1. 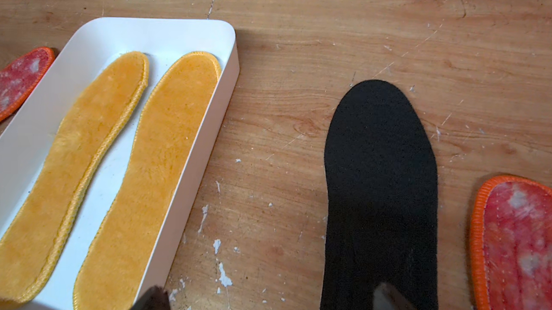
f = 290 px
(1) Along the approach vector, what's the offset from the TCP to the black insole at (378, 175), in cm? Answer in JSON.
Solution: {"estimate_cm": 11.9}
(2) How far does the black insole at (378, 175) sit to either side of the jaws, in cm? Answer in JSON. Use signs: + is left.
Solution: {"left_cm": -8.0}
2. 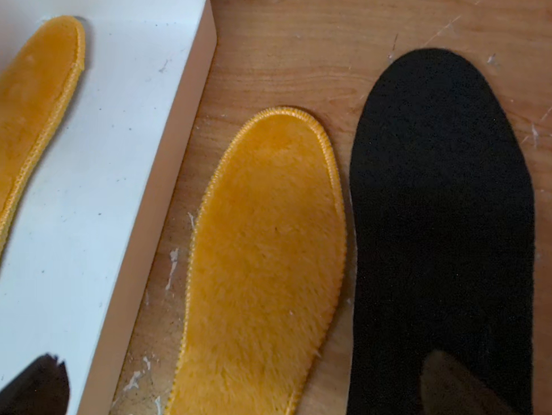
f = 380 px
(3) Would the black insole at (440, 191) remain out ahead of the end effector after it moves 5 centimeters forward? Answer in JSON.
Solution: {"estimate": true}
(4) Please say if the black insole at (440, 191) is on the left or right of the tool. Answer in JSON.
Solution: {"estimate": "right"}
